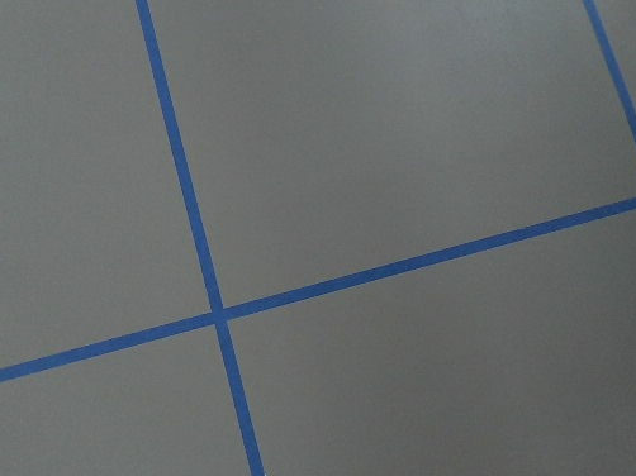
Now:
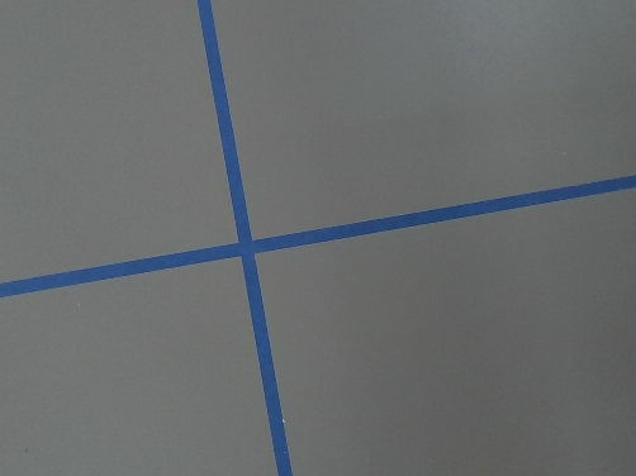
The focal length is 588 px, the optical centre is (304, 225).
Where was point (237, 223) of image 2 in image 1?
[209, 293]
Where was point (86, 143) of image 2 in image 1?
[68, 234]
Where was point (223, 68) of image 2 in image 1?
[186, 155]
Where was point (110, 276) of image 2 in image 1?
[97, 354]
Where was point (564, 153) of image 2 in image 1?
[507, 200]
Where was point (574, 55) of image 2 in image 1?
[507, 108]
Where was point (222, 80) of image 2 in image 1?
[186, 165]
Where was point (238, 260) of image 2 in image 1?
[212, 328]
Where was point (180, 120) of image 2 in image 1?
[150, 205]
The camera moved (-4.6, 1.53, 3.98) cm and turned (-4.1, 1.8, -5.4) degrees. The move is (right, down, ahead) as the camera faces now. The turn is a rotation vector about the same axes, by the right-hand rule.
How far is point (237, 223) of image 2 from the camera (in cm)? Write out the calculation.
Match in image 1: (209, 293)
Lens distortion: small
Without the rotation = (209, 293) rotated by (4.1, -1.8, 5.4) degrees = (186, 241)
Shift in x = 186 - 237 = -51 px
Pixels from centre = 186 - 304 = -118 px
Depth = (focal length * move right - pixels from centre * move ahead) / shift = (588 * (-4.6) - (-118) * 3.98) / (-51) = (-2704.8 - (-469.64)) / (-51) = -2235.16 / (-51) = 43.8 cm
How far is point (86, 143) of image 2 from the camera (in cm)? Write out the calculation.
Match in image 1: (68, 234)
Lens distortion: small
Without the rotation = (68, 234) rotated by (4.1, -1.8, 5.4) degrees = (48, 168)
Shift in x = 48 - 86 = -38 px
Pixels from centre = 48 - 304 = -256 px
Depth = (focal length * move right - pixels from centre * move ahead) / shift = (588 * (-4.6) - (-256) * 3.98) / (-38) = (-2704.8 - (-1018.88)) / (-38) = -1685.92 / (-38) = 44.4 cm
